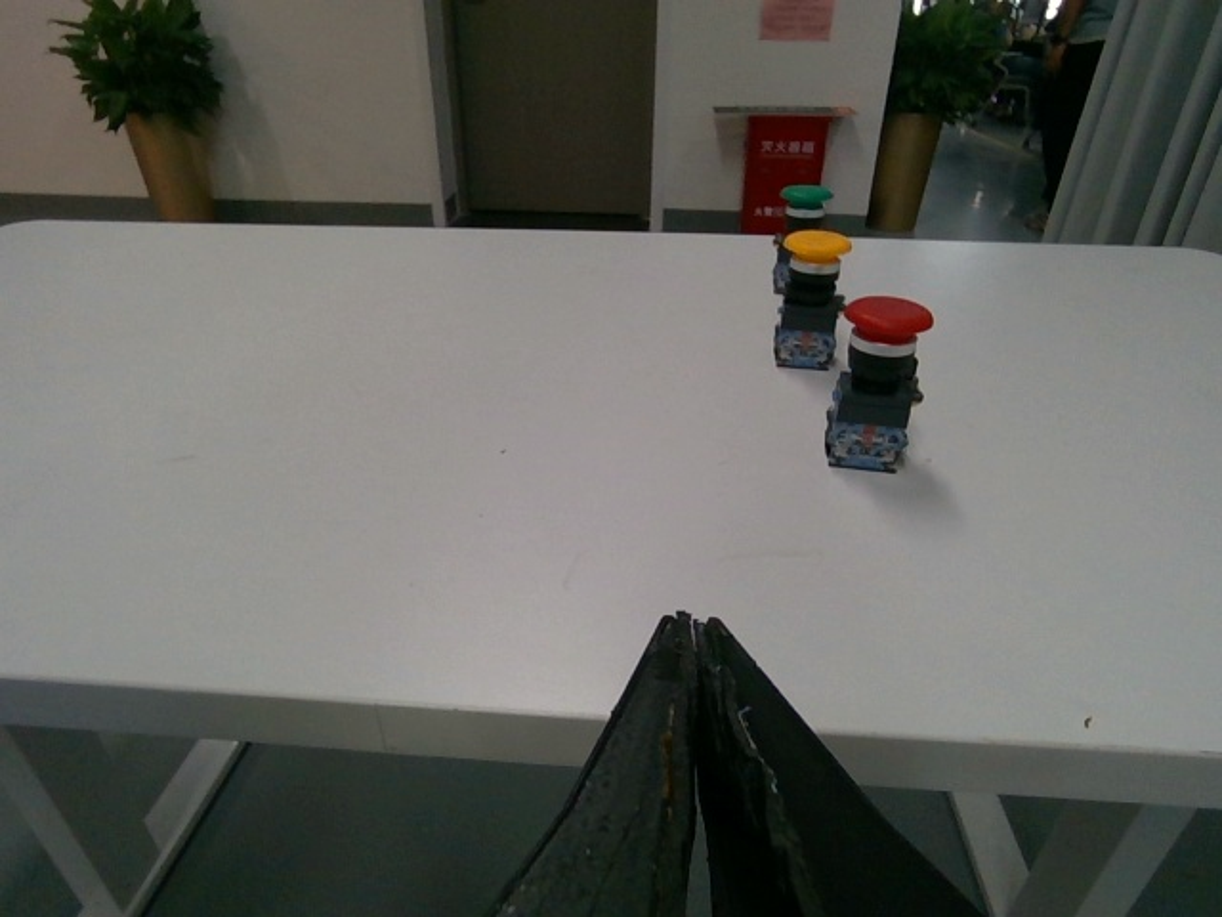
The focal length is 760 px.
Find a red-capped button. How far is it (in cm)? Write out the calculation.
Location: (888, 319)
Endpoints: (850, 320), (932, 320)
Size in the image = 932 - 850 = 82 px
Real size ~ 3.5 cm
Depth = focal length * real size / size in the image = 760 * 3.5 / 82 = 32.4 cm
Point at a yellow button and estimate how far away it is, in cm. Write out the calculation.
Location: (816, 247)
Endpoints: (785, 246), (850, 246)
Size in the image = 850 - 785 = 65 px
Real size ~ 3.6 cm
Depth = focal length * real size / size in the image = 760 * 3.6 / 65 = 42.1 cm
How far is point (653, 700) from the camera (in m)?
0.079
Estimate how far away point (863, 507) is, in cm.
34.4
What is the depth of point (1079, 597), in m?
0.294
